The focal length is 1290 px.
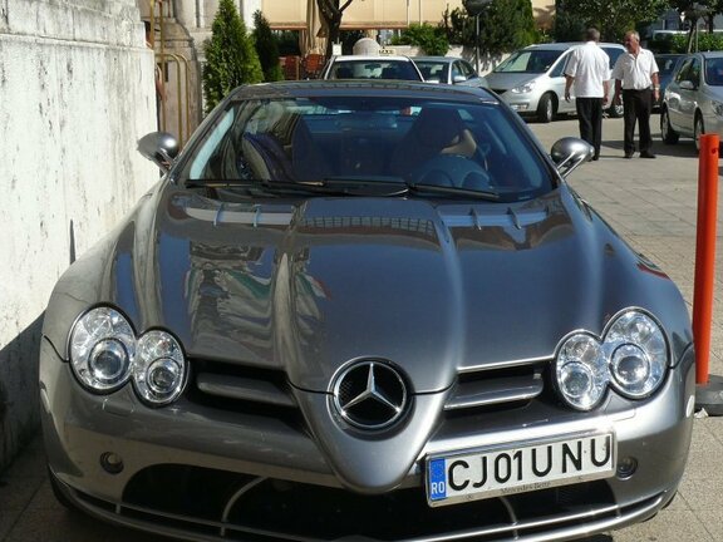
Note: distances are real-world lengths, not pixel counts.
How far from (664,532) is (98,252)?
2.14 m

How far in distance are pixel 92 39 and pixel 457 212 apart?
3.71 meters

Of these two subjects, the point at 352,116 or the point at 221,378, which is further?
the point at 352,116

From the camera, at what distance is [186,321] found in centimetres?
375

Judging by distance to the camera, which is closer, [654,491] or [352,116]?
[654,491]

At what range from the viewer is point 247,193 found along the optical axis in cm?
496

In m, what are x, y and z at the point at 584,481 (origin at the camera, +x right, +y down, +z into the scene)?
(0.62, 0.59, 3.59)

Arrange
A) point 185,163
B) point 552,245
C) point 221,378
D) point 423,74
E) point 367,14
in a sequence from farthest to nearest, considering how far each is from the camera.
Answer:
point 367,14 > point 423,74 > point 185,163 > point 552,245 > point 221,378

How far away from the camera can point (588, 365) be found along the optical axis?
3.70 meters

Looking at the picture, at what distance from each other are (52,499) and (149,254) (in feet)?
3.33

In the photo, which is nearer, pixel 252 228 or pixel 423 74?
pixel 252 228

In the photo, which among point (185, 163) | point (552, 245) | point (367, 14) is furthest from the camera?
point (367, 14)

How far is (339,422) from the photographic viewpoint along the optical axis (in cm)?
346

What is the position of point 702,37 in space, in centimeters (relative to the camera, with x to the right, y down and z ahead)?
(1218, -837, 4596)

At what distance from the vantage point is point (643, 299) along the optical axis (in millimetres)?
3973

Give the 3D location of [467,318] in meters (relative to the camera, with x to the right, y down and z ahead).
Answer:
(0.31, 0.14, 3.73)

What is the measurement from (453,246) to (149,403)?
45.0 inches

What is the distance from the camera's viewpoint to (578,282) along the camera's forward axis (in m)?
3.99

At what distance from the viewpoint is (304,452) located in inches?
135

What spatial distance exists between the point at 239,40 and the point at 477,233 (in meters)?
15.0

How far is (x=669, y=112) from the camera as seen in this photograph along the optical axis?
19.8 meters

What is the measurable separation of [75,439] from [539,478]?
4.36ft

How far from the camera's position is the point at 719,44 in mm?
45770
